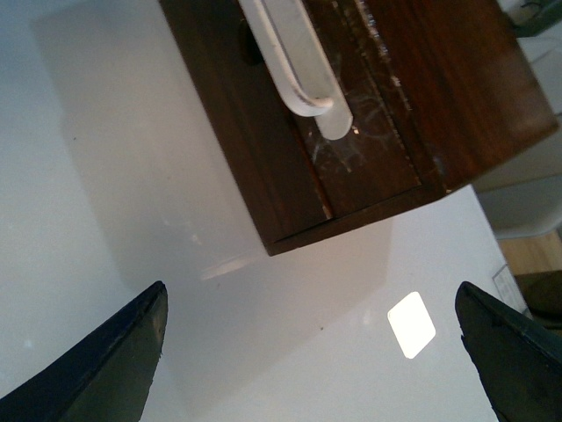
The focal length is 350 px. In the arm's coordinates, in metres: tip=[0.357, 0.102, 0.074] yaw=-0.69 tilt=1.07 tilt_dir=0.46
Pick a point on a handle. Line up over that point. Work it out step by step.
Handle: at (305, 81)
Spot straight below the gripper: (106, 336)
Error right in the picture ~ 0.059 m
Error up in the picture ~ 0.166 m
Picture right, in the arm's axes = (cos(yaw), sin(yaw)) = (cos(-0.69), sin(-0.69)) = (0.771, -0.637)
Picture up, in the arm's axes = (-sin(yaw), cos(yaw)) = (0.637, 0.771)
Move = error right * picture right + error up * picture up = 0.059 * (0.771, -0.637) + 0.166 * (0.637, 0.771) = (0.151, 0.090) m
Goal = tip + move = (0.357, 0.102) + (0.151, 0.090) = (0.508, 0.192) m
Length of the move = sqrt(0.151**2 + 0.090**2) = 0.176 m
Lined up before the move (within 0.02 m)? 0.176 >= 0.02, so no
